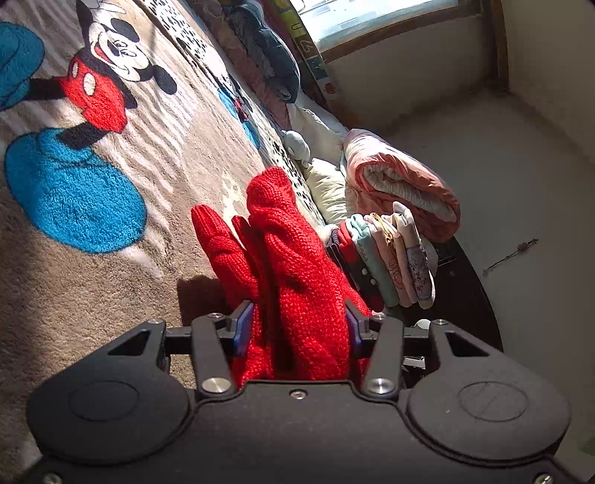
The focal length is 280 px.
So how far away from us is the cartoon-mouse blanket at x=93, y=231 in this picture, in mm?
132
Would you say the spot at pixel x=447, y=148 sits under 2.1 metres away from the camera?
Yes.
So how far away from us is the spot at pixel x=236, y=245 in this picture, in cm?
17.5
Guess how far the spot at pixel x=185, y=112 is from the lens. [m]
0.326
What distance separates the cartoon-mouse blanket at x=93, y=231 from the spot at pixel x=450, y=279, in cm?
142.8
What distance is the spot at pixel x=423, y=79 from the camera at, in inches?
66.8
